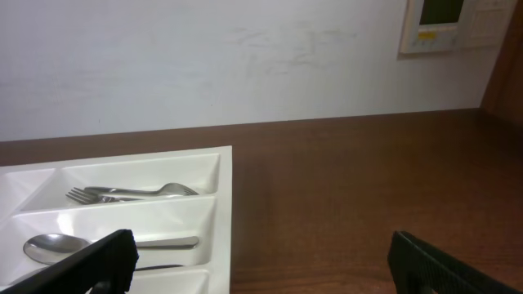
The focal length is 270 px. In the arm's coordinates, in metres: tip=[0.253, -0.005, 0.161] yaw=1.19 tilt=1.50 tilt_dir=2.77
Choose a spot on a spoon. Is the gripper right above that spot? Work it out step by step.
Spoon: at (50, 247)
Going straight down, the gripper lands: below the picture
Error right in the picture ≈ -0.250 m
Error up in the picture ≈ 0.140 m
Picture right, in the arm's axes = (cos(yaw), sin(yaw)) = (cos(1.19), sin(1.19)) = (0.372, 0.928)
Picture up, in the arm's axes = (-sin(yaw), cos(yaw)) = (-0.928, 0.372)
Move = error right × picture right + error up × picture up = -0.250 × (0.372, 0.928) + 0.140 × (-0.928, 0.372) = (-0.223, -0.180) m
New position = tip + move = (0.253, -0.005) + (-0.223, -0.180) = (0.030, -0.185) m
Distance to move = √((-0.223)² + (-0.180)²) = 0.287 m
Lined up (within 0.02 m)? 0.287 ≥ 0.02, so no
